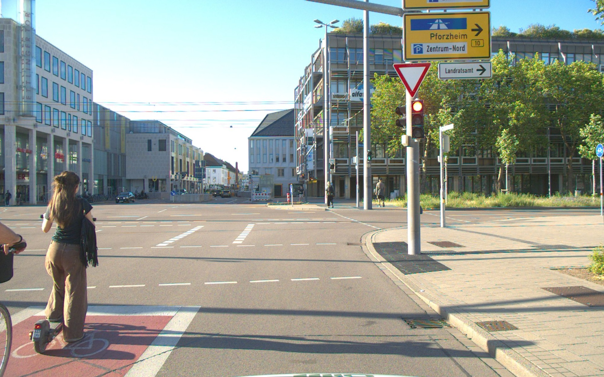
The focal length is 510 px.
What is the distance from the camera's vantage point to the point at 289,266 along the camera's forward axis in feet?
31.4

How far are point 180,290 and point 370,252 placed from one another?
555 centimetres

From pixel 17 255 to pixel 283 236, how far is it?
12.1 metres

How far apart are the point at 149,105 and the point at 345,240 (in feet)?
75.8

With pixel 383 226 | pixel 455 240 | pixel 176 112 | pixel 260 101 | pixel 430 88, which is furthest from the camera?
pixel 430 88

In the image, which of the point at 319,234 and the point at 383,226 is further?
the point at 383,226

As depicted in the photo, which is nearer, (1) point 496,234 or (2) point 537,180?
(1) point 496,234

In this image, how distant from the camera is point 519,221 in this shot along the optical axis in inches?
810

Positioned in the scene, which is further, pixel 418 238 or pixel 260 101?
pixel 260 101

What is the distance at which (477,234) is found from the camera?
15.0m

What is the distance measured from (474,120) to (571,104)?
1148 cm

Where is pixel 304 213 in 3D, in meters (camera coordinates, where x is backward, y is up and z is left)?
(-25.91, -1.37, 0.10)

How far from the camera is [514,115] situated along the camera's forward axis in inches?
2131

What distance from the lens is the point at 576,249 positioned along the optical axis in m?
11.1

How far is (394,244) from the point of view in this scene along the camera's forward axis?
1327cm

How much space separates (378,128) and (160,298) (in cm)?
6233

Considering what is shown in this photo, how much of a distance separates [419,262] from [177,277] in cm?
467

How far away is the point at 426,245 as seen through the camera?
12.7 metres

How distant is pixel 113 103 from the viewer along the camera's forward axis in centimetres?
3288

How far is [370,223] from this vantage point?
2053 cm

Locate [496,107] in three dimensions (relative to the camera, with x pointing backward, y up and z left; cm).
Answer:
(-5790, 845, -2160)

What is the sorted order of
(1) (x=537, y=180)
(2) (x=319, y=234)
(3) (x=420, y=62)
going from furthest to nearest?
(1) (x=537, y=180) > (2) (x=319, y=234) > (3) (x=420, y=62)

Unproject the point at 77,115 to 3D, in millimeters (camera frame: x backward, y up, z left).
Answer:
(-79448, 10438, 35905)
